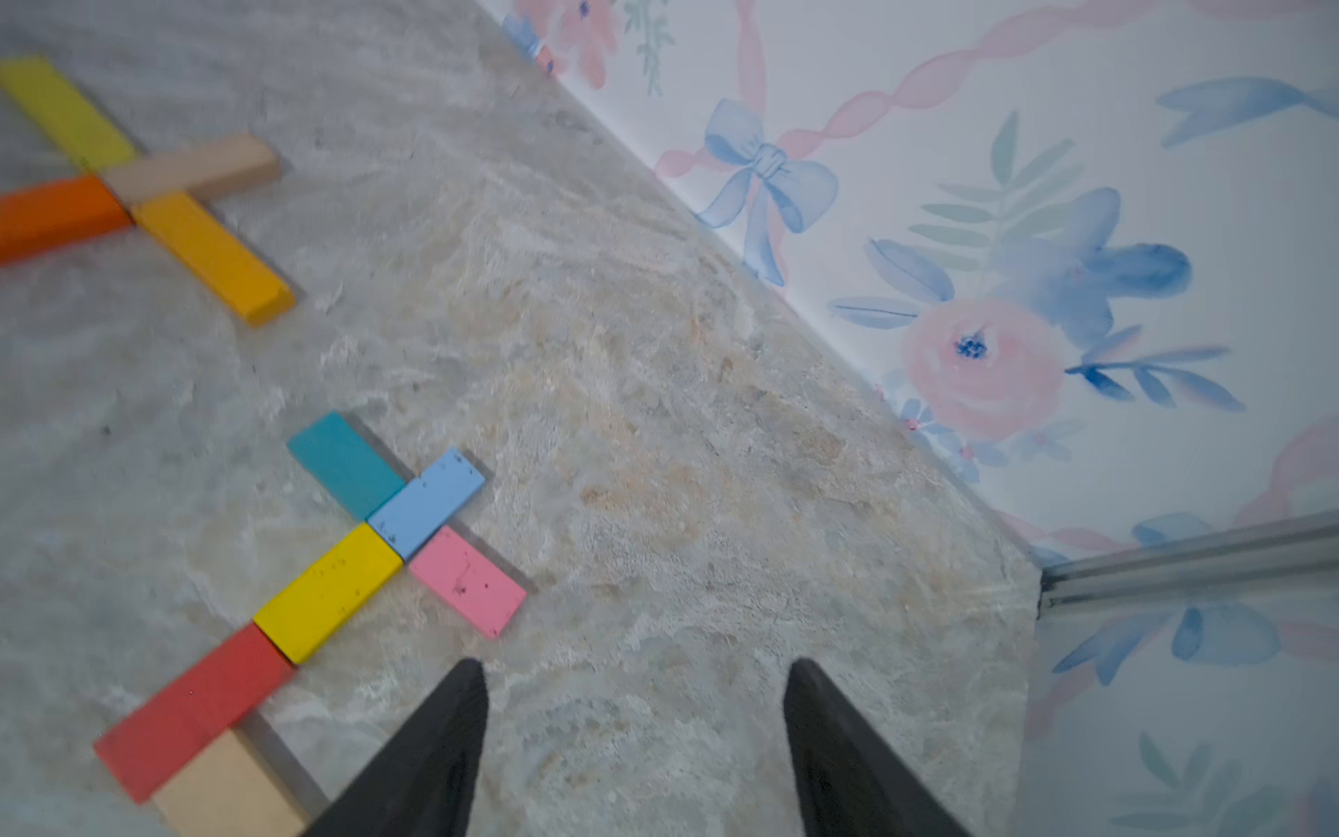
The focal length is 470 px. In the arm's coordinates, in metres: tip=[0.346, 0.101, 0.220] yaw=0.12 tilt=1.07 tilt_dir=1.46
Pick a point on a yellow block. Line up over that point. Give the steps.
Yellow block: pixel (304, 614)
Going straight down, the gripper lands at: (502, 715)
Offset right in the picture ≈ -0.103 m
Offset up in the picture ≈ 0.038 m
Picture right, in the arm's axes = (cos(yaw), sin(yaw)) = (cos(0.12), sin(0.12)) = (0.993, 0.120)
Picture up, in the arm's axes = (-sin(yaw), cos(yaw)) = (-0.120, 0.993)
Move = offset right × picture right + offset up × picture up = -0.103 × (0.993, 0.120) + 0.038 × (-0.120, 0.993) = (-0.107, 0.025) m
Goal = tip + move = (0.346, 0.101) + (-0.107, 0.025) = (0.239, 0.126) m
Length of the move = √((-0.107)² + 0.025²) = 0.110 m
Lined up before the move (within 0.02 m)? 0.110 ≥ 0.02, so no
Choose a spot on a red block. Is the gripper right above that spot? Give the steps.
Red block: pixel (146, 748)
Going straight down, the gripper lands at: (502, 715)
Offset right in the picture ≈ -0.143 m
Offset up in the picture ≈ -0.014 m
Picture right, in the arm's axes = (cos(yaw), sin(yaw)) = (cos(0.12), sin(0.12)) = (0.993, 0.120)
Picture up, in the arm's axes = (-sin(yaw), cos(yaw)) = (-0.120, 0.993)
Move = offset right × picture right + offset up × picture up = -0.143 × (0.993, 0.120) + (-0.014) × (-0.120, 0.993) = (-0.140, -0.031) m
Goal = tip + move = (0.346, 0.101) + (-0.140, -0.031) = (0.206, 0.070) m
Length of the move = √((-0.140)² + (-0.031)²) = 0.143 m
Lined up (within 0.02 m)? 0.143 ≥ 0.02, so no
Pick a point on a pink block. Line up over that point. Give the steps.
Pink block: pixel (448, 565)
Going straight down, the gripper lands at: (502, 715)
Offset right in the picture ≈ -0.042 m
Offset up in the picture ≈ 0.067 m
Picture right, in the arm's axes = (cos(yaw), sin(yaw)) = (cos(0.12), sin(0.12)) = (0.993, 0.120)
Picture up, in the arm's axes = (-sin(yaw), cos(yaw)) = (-0.120, 0.993)
Move = offset right × picture right + offset up × picture up = -0.042 × (0.993, 0.120) + 0.067 × (-0.120, 0.993) = (-0.050, 0.061) m
Goal = tip + move = (0.346, 0.101) + (-0.050, 0.061) = (0.296, 0.162) m
Length of the move = √((-0.050)² + 0.061²) = 0.079 m
Lined up before the move (within 0.02 m)? 0.079 ≥ 0.02, so no
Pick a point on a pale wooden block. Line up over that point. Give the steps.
Pale wooden block: pixel (211, 169)
Going straight down, the gripper lands at: (502, 715)
Offset right in the picture ≈ -0.232 m
Offset up in the picture ≈ 0.279 m
Picture right, in the arm's axes = (cos(yaw), sin(yaw)) = (cos(0.12), sin(0.12)) = (0.993, 0.120)
Picture up, in the arm's axes = (-sin(yaw), cos(yaw)) = (-0.120, 0.993)
Move = offset right × picture right + offset up × picture up = -0.232 × (0.993, 0.120) + 0.279 × (-0.120, 0.993) = (-0.264, 0.249) m
Goal = tip + move = (0.346, 0.101) + (-0.264, 0.249) = (0.082, 0.350) m
Length of the move = √((-0.264)² + 0.249²) = 0.363 m
Lined up before the move (within 0.02 m)? 0.363 ≥ 0.02, so no
